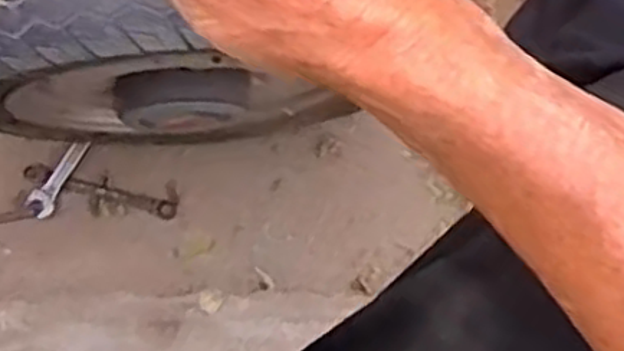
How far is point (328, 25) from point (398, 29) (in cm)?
2.1

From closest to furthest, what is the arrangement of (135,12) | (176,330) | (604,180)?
1. (604,180)
2. (135,12)
3. (176,330)

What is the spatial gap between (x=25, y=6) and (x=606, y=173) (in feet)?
1.644

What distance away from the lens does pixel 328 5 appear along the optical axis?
0.835ft

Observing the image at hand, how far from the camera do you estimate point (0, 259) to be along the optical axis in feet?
3.340

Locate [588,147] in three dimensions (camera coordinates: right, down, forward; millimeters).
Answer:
(78, -8, 260)

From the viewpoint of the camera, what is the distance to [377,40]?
261 mm

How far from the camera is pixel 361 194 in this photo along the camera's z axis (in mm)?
1027

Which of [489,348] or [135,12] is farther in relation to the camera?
[135,12]

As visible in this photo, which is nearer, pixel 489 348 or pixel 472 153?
pixel 472 153

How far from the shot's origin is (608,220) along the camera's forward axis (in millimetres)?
262

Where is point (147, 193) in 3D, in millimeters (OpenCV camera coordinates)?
(-190, 21, 1036)

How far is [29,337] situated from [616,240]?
84.1cm

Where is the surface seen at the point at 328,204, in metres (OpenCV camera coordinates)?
(0.018, 0.033, 1.032)

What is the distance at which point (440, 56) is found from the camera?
0.261 meters

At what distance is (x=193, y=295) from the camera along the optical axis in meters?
1.016

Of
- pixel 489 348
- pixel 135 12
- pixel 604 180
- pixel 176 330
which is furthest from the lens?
pixel 176 330

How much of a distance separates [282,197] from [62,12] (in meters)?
0.449

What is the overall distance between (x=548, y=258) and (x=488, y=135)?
0.044 meters

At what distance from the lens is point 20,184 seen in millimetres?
1031

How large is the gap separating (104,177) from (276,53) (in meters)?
0.805

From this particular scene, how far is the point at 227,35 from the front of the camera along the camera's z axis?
264mm
